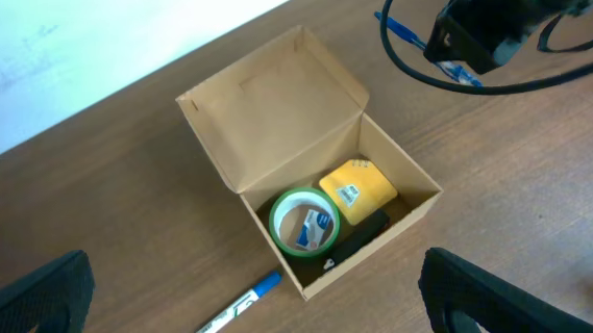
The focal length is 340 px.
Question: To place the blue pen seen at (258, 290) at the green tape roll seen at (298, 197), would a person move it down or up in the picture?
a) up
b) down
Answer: a)

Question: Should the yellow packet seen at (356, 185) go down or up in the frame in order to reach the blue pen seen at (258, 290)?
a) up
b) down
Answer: b)

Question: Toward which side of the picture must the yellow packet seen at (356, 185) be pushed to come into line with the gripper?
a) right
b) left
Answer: b)

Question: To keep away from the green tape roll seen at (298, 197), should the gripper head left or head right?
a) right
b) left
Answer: b)

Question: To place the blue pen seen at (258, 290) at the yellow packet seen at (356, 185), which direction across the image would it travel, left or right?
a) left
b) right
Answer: b)

